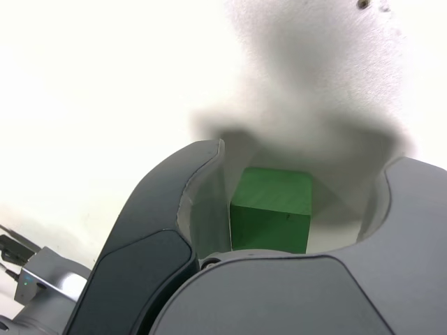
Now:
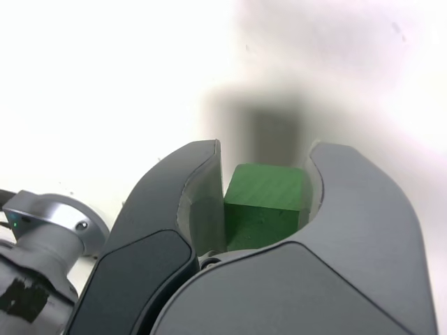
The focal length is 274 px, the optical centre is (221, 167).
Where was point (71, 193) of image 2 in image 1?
hidden
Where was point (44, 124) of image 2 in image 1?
[112, 220]
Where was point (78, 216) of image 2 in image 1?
hidden
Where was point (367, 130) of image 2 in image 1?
out of view
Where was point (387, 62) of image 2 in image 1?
out of view
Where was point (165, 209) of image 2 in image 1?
on the gripper
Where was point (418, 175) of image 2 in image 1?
out of view
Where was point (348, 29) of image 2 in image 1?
out of view
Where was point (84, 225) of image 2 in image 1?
hidden
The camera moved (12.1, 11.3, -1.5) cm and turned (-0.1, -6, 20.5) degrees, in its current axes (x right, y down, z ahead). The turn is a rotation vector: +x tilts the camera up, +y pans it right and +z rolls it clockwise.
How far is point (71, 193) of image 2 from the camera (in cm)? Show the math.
Match in image 1: hidden, so can't triangulate
Depth by eye ≈ 31.0 cm
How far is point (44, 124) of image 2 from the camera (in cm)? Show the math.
Match in image 1: (112, 220)
Lens distortion: small
Corrected for the turn = (112, 220) rotated by (0.1, 6, -20.5) degrees = (168, 247)
Disparity in x = 168 - 44 = 124 px
Pixels from centre = 168 - 221 = -53 px
Depth = (focal length · move right - pixels from centre · move ahead) / disparity = (274 · 12.1 - (-53) · (-1.5)) / 124 = (3315.4 - 79.5) / 124 = 3235.9 / 124 = 26.1 cm
